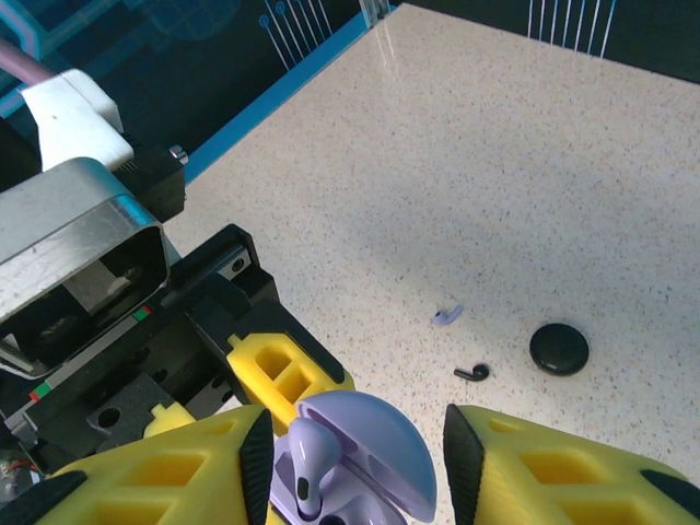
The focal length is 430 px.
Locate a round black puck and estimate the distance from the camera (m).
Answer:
[558,348], 0.381 m

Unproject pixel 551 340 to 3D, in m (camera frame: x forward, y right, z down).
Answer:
(0.386, 0.181, 0.067)

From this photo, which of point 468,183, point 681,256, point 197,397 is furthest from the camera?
point 468,183

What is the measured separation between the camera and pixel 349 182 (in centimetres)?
58.4

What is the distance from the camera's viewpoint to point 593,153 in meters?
0.49

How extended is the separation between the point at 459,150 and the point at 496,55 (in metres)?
0.19

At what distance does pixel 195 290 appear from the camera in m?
0.15

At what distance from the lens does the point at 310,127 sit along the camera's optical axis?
2.195ft

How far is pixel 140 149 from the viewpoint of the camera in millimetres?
110

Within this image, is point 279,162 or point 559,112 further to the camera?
point 279,162

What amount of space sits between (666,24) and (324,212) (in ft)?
1.48

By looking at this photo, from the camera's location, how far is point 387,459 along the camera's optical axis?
0.359 ft

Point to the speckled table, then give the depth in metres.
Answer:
[525,164], 0.514 metres

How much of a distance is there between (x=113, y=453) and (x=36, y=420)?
74 millimetres

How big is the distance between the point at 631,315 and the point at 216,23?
2.250ft

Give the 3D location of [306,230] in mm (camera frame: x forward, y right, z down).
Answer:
(564, -59, -48)

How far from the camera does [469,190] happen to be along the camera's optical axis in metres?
0.52

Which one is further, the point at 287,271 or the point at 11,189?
the point at 287,271

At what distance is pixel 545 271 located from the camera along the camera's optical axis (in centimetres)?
44.0
